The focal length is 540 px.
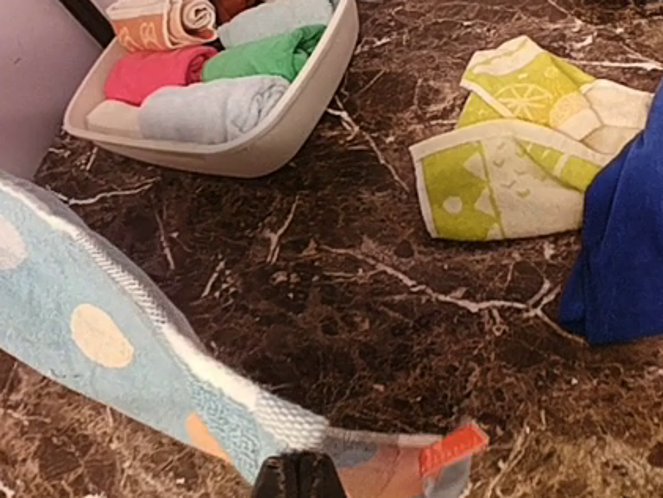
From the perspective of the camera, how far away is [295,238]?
1.573ft

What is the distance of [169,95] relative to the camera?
20.51 inches

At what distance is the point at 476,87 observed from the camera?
44.6 centimetres

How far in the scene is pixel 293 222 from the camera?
1.600 ft

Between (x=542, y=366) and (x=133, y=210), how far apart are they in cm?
46.1

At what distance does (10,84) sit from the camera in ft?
2.341

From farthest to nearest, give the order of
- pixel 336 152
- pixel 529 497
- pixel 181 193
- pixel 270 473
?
pixel 181 193, pixel 336 152, pixel 529 497, pixel 270 473

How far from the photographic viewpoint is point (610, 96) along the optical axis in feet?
1.321

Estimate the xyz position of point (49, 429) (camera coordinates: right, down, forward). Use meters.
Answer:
(-0.285, 0.191, 0.483)

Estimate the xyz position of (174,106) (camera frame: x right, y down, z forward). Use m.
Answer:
(-0.157, -0.142, 0.510)

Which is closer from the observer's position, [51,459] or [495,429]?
[495,429]

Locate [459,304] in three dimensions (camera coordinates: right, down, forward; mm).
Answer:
(94, 42, 392)

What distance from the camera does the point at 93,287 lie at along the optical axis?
17.4cm

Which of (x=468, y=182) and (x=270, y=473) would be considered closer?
(x=270, y=473)

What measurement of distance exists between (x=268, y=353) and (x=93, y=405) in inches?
7.71

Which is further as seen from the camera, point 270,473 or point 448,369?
point 448,369

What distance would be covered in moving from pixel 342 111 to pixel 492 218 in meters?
0.208

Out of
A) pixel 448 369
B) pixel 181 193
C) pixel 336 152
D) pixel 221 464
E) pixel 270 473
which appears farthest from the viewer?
pixel 181 193

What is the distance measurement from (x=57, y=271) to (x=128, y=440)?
0.318 meters

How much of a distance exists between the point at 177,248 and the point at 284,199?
0.123m

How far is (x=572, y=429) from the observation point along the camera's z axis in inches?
12.50

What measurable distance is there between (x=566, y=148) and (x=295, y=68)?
25.0cm

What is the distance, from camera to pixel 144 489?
1.358ft
